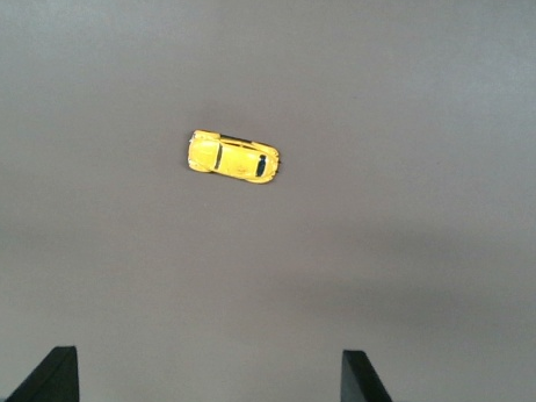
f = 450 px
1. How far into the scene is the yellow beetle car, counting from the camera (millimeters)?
511 mm
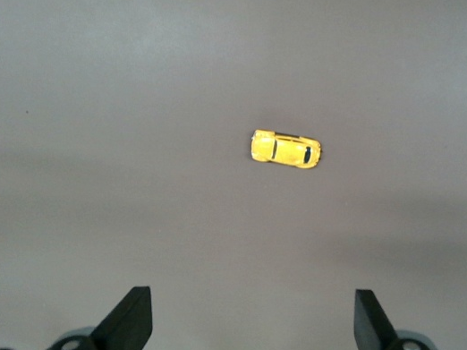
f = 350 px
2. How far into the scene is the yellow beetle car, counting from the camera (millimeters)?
514 mm
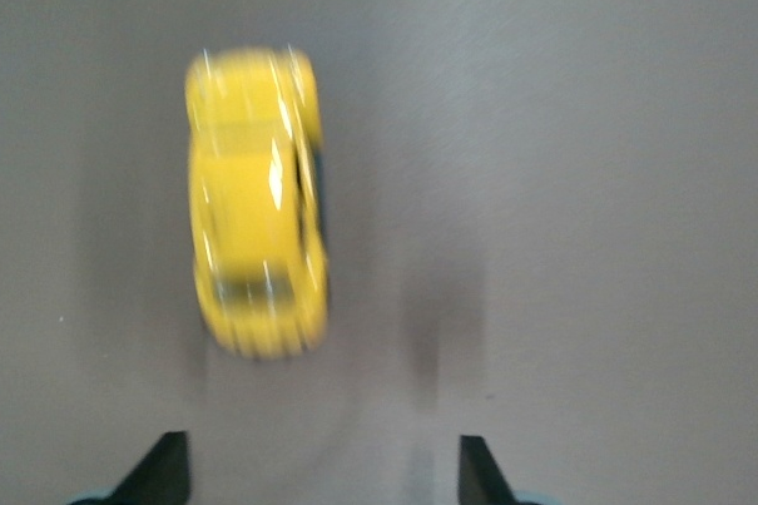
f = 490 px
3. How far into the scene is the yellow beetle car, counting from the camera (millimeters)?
155 mm
